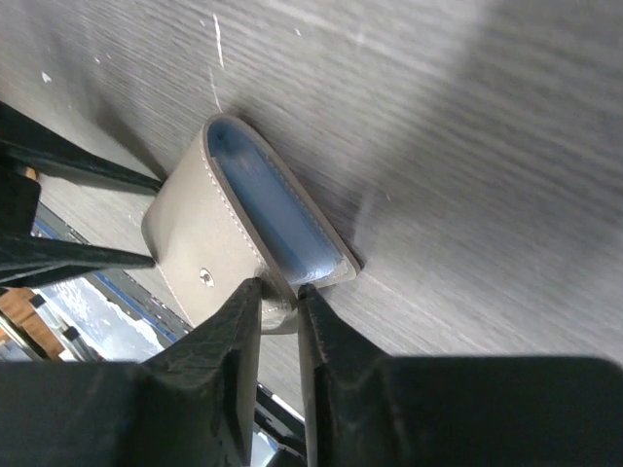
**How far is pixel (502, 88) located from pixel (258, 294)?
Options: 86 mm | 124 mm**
86 mm

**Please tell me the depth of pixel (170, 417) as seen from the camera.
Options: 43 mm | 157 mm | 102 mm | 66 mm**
43 mm

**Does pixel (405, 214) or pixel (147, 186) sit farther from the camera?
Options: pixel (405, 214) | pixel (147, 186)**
pixel (147, 186)

